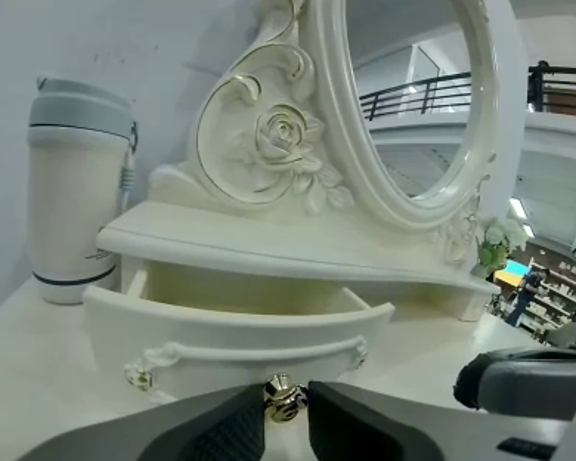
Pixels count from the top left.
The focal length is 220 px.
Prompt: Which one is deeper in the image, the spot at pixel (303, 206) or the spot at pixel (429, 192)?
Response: Seen from the camera, of the spot at pixel (429, 192) and the spot at pixel (303, 206) the further one is the spot at pixel (429, 192).

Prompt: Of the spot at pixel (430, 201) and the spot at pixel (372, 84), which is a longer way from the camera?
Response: Of the spot at pixel (430, 201) and the spot at pixel (372, 84), the one farther from the camera is the spot at pixel (372, 84).

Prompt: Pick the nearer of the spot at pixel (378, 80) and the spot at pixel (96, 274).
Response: Comparing the spot at pixel (378, 80) and the spot at pixel (96, 274), the smaller distance from the camera belongs to the spot at pixel (96, 274).

